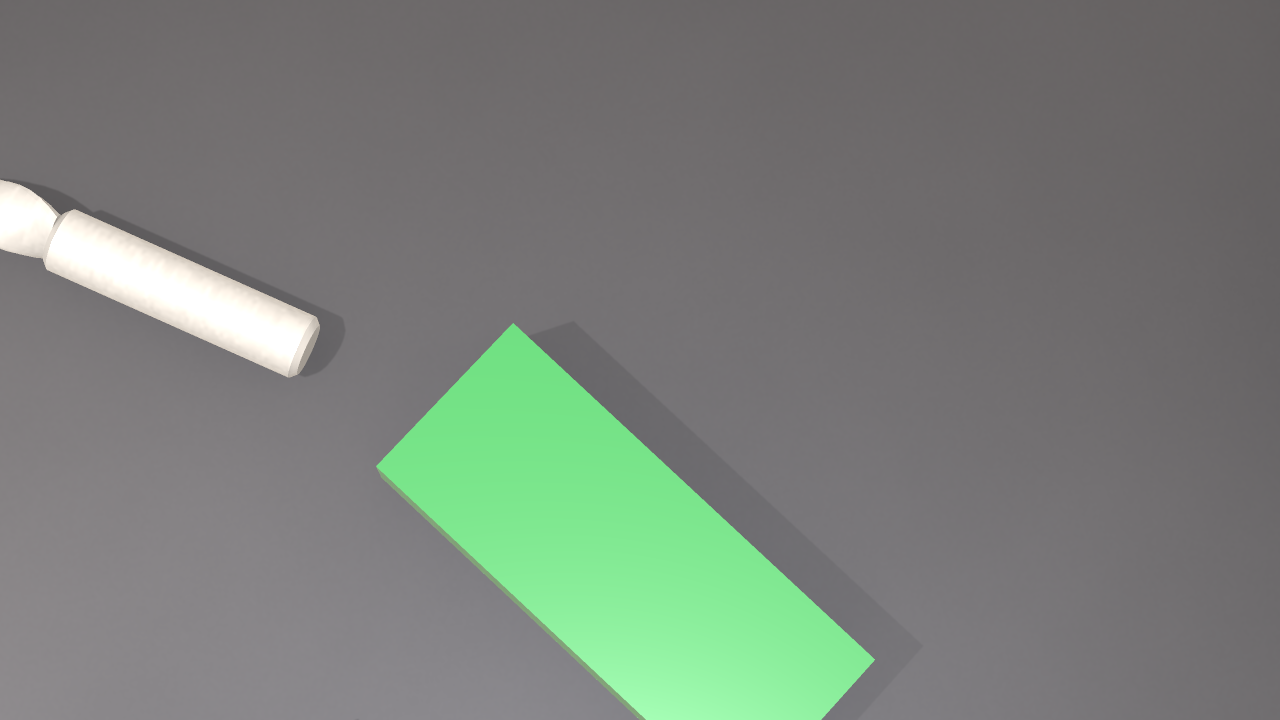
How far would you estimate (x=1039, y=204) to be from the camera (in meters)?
0.33

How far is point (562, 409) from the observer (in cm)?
30.8

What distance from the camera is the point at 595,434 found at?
30.8 centimetres

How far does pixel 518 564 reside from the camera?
305 mm

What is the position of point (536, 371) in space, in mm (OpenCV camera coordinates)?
(-14, 2, 308)

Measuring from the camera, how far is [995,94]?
33.4 centimetres

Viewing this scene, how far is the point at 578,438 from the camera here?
307 mm

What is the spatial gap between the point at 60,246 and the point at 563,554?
0.08m

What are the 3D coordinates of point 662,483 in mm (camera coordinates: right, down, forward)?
(3, 16, 307)

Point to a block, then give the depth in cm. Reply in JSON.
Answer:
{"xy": [615, 550], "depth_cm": 30.6}

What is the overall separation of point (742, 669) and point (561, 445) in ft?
0.12

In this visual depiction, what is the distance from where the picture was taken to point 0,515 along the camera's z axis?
31.7 cm

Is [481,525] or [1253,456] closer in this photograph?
[481,525]

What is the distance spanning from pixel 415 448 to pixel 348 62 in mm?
59

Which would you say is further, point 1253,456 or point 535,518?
point 1253,456

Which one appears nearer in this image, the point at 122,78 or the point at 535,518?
the point at 535,518

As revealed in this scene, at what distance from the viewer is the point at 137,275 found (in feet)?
1.03

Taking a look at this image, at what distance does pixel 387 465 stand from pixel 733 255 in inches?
2.31
